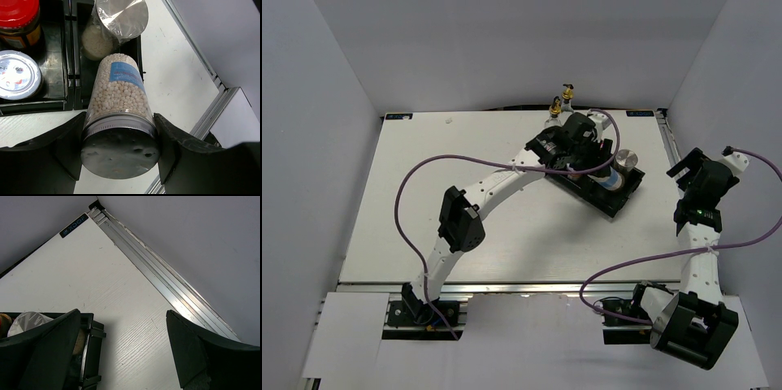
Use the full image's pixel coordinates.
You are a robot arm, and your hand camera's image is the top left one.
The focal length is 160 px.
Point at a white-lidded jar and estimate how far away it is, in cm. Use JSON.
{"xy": [18, 78], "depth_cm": 19.6}
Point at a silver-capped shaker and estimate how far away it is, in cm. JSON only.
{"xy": [118, 93], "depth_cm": 12.8}
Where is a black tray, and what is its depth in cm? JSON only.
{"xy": [77, 60], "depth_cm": 24.3}
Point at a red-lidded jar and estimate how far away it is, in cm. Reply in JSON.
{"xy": [18, 16], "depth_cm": 16.2}
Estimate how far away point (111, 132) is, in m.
0.094
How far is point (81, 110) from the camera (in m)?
0.321
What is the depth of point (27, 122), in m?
0.285
